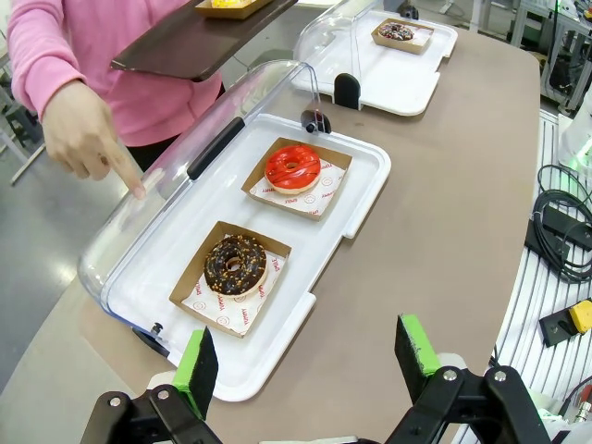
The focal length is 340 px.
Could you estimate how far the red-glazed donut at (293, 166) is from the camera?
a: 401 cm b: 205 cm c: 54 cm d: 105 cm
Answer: c
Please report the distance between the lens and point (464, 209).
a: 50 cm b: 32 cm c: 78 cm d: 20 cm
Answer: a
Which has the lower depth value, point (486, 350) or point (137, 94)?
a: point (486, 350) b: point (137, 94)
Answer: a
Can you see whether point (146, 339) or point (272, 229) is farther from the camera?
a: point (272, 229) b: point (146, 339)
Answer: a
